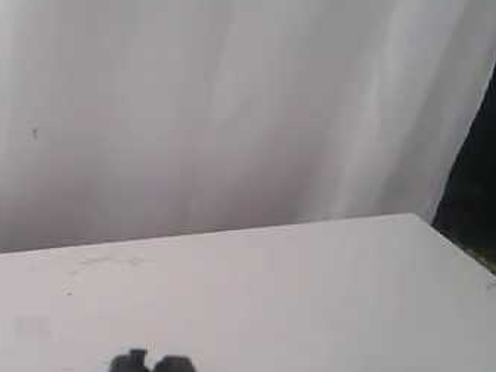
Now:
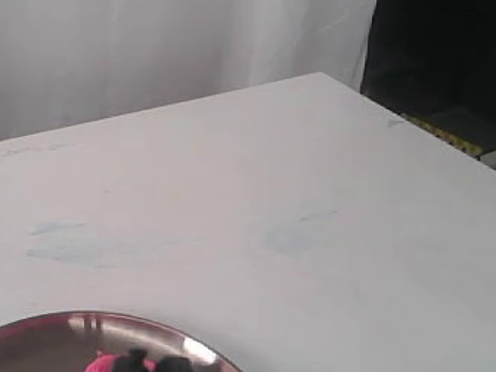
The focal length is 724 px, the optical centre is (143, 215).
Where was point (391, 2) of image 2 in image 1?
hidden
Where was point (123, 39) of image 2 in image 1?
[217, 153]
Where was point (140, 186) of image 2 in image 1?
[224, 321]
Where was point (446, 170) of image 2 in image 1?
out of view
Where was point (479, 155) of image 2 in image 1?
out of view
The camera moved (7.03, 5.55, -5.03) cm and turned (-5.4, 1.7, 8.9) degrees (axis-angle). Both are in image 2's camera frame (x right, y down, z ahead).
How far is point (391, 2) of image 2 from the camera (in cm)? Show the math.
In image 1: hidden, so can't triangulate
Estimated depth ≈ 291.8 cm
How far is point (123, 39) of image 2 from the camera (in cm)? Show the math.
In image 1: (217, 153)
Lens distortion: small
Without the rotation = (217, 153) rotated by (5.4, -1.7, -8.9) degrees = (180, 75)
Disparity in x = 180 − 123 = 57 px
Pixels from centre = 180 − 143 = 37 px
Depth = (focal length × move right − pixels from centre × move ahead) ÷ disparity = (724 × 7.03 − 37 × (-5.03)) ÷ 57 = (5089.72 − (-186.11)) ÷ 57 = 5275.83 ÷ 57 = 92.6 cm
